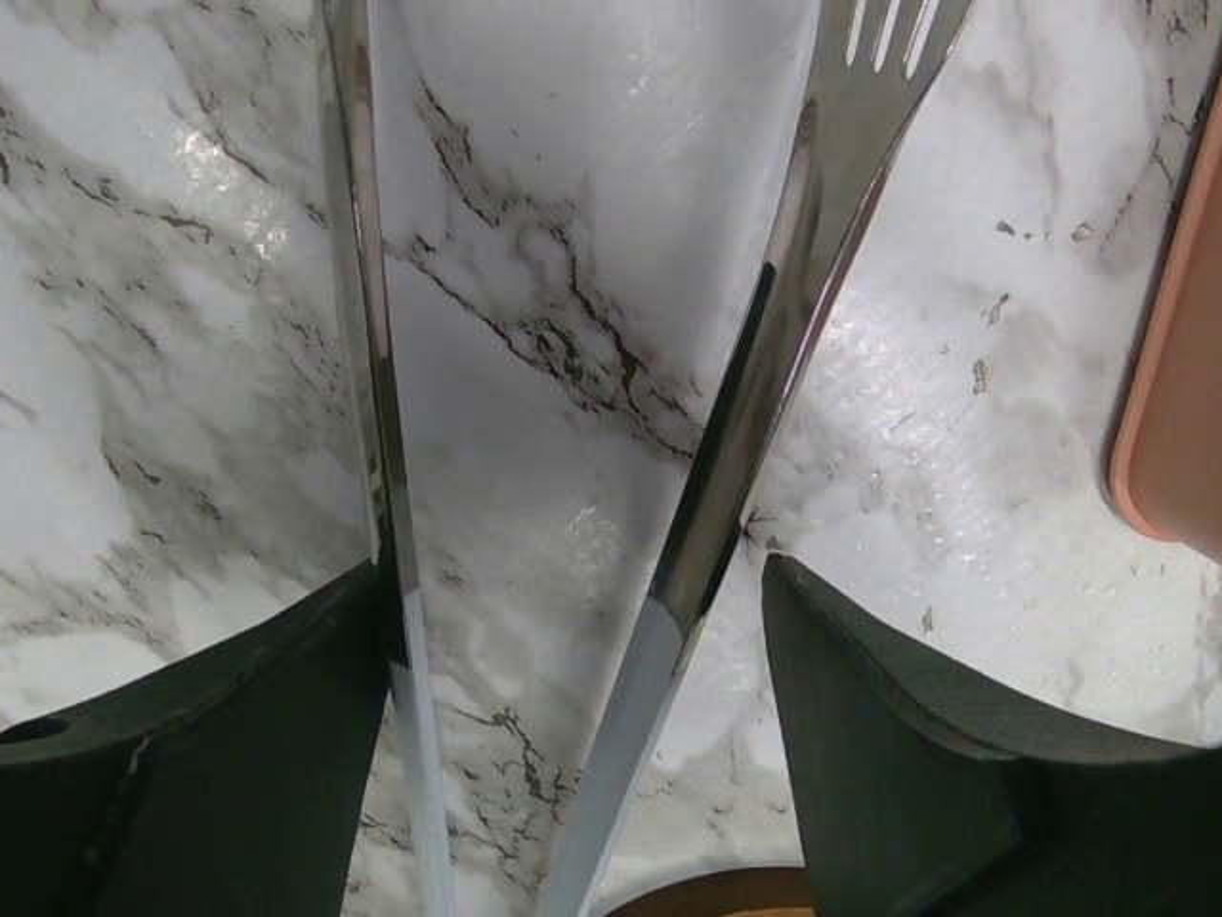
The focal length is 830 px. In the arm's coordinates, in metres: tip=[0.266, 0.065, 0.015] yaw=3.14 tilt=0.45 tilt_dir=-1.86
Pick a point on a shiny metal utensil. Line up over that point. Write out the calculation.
Shiny metal utensil: pixel (883, 42)
Spot straight below the gripper: (575, 554)
Gap right in the image ~ 0.047 m
Gap up in the image ~ 0.085 m
Image right, in the arm's axes = (cos(yaw), sin(yaw)) = (cos(3.14), sin(3.14)) = (-1.000, 0.002)
Image up, in the arm's axes = (-sin(yaw), cos(yaw)) = (-0.002, -1.000)
Move = gap right * image right + gap up * image up = 0.047 * (-1.000, 0.002) + 0.085 * (-0.002, -1.000) = (-0.047, -0.085) m
New position = tip + move = (0.266, 0.065) + (-0.047, -0.085) = (0.219, -0.020) m
Length of the move = sqrt((-0.047)**2 + (-0.085)**2) = 0.097 m
Already lined up (within 0.02 m)? 0.097 >= 0.02, so no
